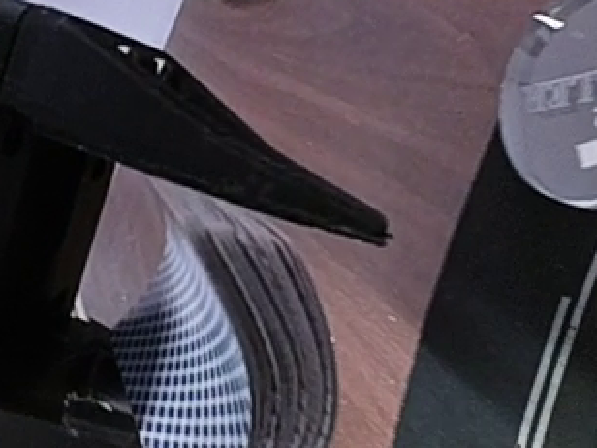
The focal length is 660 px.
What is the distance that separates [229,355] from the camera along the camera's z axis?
0.311ft

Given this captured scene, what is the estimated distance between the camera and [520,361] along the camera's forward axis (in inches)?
6.34

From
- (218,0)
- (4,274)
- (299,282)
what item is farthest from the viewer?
(218,0)

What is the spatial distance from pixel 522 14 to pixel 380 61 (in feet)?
0.232

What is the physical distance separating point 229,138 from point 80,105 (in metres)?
0.028

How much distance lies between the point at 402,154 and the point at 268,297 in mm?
139

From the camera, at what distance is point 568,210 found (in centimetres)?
15.9

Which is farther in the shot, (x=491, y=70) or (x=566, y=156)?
(x=491, y=70)

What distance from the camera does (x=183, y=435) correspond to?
0.105m

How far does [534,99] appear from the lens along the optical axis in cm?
16.6

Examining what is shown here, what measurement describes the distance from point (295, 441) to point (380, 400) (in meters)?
0.114

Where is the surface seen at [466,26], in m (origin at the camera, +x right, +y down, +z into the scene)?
(0.057, -0.065, 0.209)

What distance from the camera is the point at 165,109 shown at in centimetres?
11.3

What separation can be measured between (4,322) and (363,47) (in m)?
0.177

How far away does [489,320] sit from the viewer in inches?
6.82

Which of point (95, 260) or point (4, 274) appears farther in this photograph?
point (95, 260)

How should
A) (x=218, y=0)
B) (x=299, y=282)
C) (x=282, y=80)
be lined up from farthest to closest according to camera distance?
1. (x=218, y=0)
2. (x=282, y=80)
3. (x=299, y=282)

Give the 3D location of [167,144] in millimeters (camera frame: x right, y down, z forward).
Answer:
(-23, -14, 114)

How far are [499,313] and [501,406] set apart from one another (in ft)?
0.082

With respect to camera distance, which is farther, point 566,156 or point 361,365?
point 361,365

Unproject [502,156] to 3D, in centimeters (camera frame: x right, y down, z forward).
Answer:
(5.9, -1.8, 18.2)

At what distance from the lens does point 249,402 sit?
92 millimetres

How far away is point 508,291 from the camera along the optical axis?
0.170 m
